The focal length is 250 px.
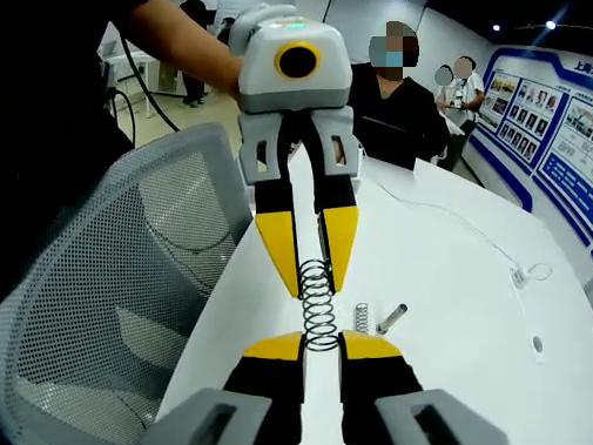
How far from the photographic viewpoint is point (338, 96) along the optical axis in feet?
0.513

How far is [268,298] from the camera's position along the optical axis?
29.8 cm

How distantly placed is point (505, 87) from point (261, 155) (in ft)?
14.460

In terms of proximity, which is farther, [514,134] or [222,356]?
[514,134]

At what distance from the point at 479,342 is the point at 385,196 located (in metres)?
0.375

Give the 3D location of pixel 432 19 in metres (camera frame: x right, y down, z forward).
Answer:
(2.336, -3.713, 2.818)

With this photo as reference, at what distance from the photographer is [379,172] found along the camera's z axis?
0.636m

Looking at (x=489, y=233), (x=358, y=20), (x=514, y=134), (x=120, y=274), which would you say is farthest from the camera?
(x=358, y=20)

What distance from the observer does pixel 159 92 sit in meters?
3.192

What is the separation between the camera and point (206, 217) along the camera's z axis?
0.339 meters

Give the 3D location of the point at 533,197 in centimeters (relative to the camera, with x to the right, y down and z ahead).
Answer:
(258.3, -26.0, 177.1)

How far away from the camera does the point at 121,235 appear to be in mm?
220

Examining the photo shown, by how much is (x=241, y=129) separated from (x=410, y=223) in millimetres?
425

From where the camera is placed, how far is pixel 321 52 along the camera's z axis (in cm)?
12.3

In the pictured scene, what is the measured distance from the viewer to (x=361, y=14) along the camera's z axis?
320.5cm

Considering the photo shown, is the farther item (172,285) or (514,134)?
(514,134)

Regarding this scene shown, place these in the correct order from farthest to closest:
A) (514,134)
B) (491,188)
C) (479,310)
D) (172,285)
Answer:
(491,188)
(514,134)
(479,310)
(172,285)

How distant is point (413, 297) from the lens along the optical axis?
0.335 meters

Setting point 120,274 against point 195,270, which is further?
point 195,270

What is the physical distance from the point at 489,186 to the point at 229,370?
3.845 m

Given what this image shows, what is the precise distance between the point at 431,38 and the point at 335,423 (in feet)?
16.854

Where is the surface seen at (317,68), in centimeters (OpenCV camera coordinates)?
(1.1, -9.5, 13.2)

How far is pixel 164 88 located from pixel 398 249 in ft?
13.829
